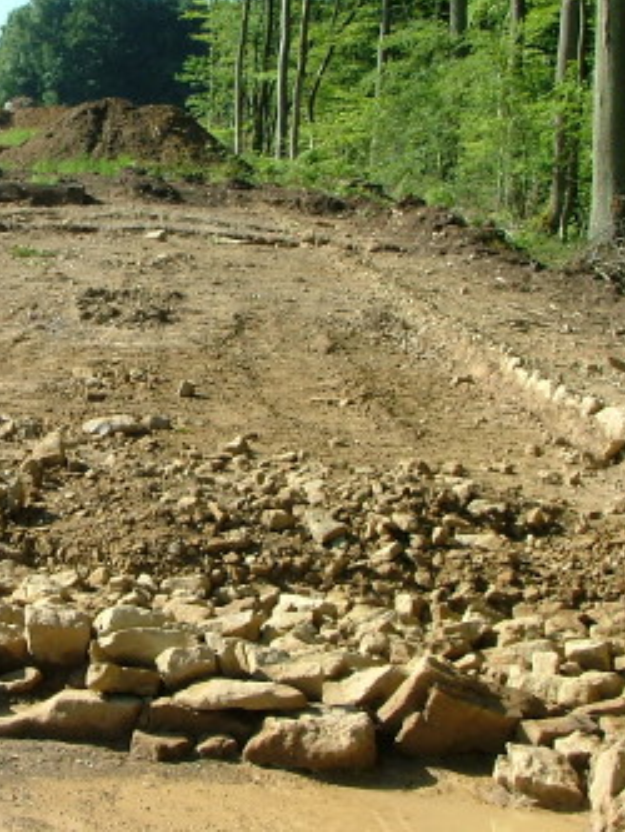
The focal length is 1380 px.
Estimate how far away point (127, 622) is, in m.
4.65
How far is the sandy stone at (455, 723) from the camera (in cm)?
421.9
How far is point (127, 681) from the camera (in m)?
4.41
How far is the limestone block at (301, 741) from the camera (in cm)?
415.6
